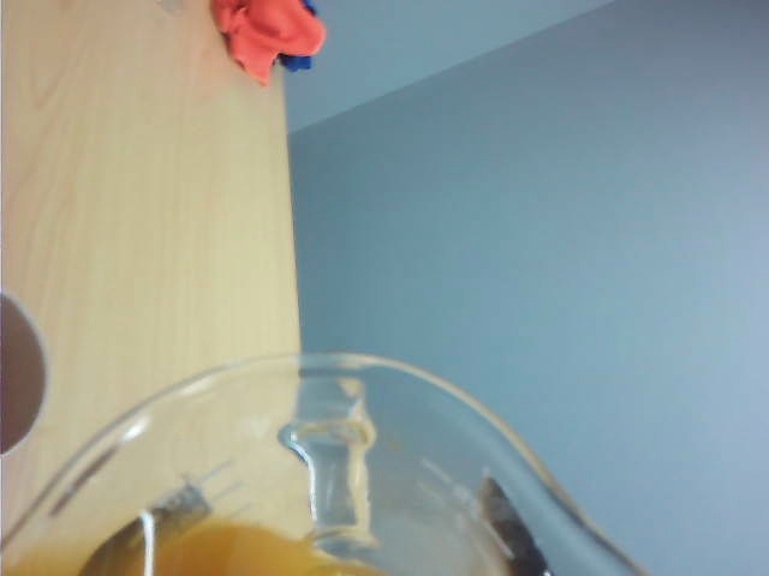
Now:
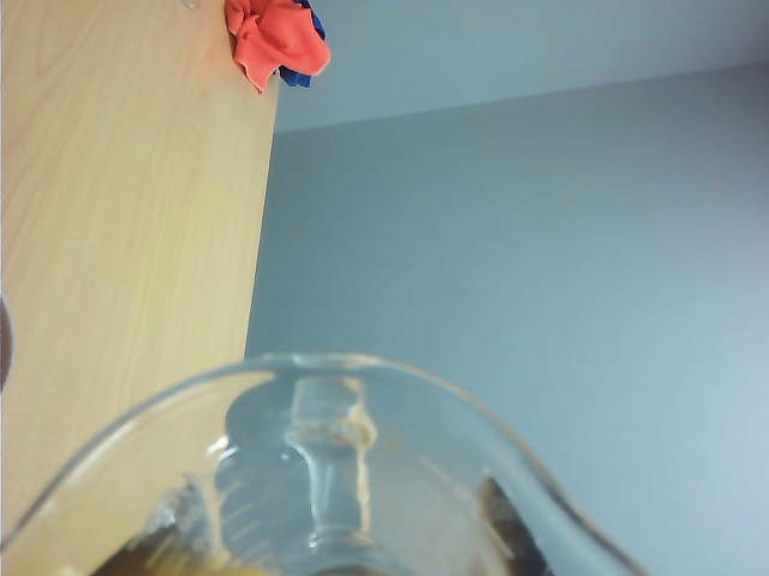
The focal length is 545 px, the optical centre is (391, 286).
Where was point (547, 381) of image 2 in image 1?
[618, 319]
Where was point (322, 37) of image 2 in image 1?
[313, 13]
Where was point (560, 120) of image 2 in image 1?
[582, 48]
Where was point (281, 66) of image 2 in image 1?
[279, 53]
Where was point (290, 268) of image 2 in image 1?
[338, 258]
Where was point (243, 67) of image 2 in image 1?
[241, 63]
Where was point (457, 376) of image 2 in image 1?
[523, 331]
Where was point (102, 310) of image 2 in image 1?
[148, 320]
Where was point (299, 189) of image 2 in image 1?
[332, 179]
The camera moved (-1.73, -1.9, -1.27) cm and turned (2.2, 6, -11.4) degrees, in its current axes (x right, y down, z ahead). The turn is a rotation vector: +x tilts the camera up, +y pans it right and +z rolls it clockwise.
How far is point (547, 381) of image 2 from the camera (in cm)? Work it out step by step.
Match in image 1: (618, 319)
Lens distortion: small
With the camera's turn undone = (618, 319) rotated by (-2.2, -6, 11.4) degrees = (542, 376)
Disparity in x = 542 − 547 = -5 px, too small to triangulate
Depth ≈ 168.0 cm
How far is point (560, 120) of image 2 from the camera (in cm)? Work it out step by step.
Match in image 1: (582, 48)
Lens distortion: small
With the camera's turn undone = (582, 48) rotated by (-2.2, -6, 11.4) degrees = (557, 115)
Disparity in y = 115 − 120 = -5 px, too small to triangulate
Depth ≈ 219.9 cm
